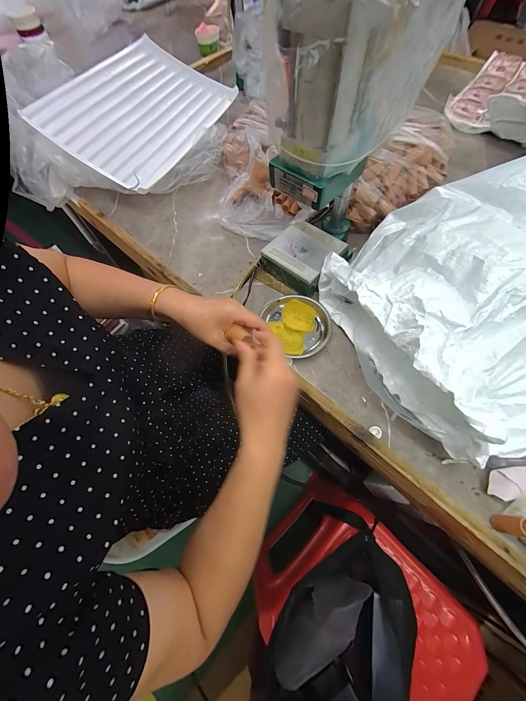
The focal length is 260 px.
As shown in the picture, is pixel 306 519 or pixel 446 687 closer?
pixel 446 687

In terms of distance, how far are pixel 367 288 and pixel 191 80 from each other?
0.811 m

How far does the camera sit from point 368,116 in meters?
0.292

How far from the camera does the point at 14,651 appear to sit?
0.447 ft

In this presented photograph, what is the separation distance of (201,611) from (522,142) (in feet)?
3.678

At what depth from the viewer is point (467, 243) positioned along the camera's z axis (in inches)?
14.25

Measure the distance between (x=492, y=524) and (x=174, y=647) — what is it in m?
0.396

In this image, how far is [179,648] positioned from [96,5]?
202.7 centimetres

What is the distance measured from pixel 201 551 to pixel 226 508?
0.173ft

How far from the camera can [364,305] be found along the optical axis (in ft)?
1.273

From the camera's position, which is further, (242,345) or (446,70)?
(446,70)

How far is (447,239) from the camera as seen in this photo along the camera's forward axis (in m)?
0.379

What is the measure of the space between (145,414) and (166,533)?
39.3cm

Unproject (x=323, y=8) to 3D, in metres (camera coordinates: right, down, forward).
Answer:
(0.052, -0.291, 0.223)

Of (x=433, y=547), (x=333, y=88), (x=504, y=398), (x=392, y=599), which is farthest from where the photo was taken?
(x=433, y=547)

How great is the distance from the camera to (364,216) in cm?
53.8

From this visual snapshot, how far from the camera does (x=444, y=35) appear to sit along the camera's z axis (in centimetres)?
29.3

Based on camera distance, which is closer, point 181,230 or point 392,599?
point 392,599

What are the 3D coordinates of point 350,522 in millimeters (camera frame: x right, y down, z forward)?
(168, 331, 504)

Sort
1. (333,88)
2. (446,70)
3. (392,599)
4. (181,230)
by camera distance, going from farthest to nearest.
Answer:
(446,70)
(181,230)
(392,599)
(333,88)

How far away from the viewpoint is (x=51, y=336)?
22.9 centimetres

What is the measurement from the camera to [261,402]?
0.271 metres

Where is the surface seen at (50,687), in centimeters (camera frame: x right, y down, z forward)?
(-11.2, 17.8, 13.9)
